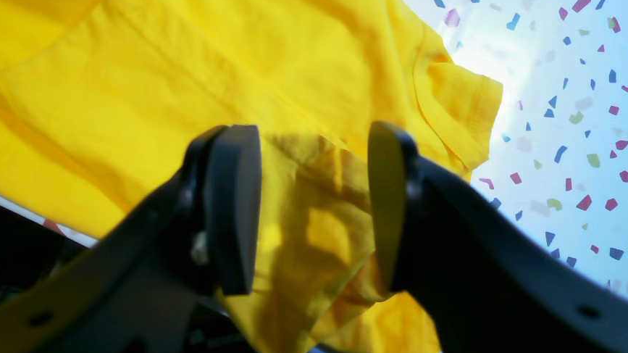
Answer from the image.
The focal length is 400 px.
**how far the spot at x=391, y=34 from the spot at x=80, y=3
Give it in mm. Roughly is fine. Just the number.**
172

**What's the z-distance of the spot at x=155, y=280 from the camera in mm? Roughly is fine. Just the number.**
74

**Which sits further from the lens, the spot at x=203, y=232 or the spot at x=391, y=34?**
spot at x=391, y=34

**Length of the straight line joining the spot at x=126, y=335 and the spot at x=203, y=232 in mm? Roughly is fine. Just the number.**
28

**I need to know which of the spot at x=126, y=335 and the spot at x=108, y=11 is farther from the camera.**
spot at x=108, y=11

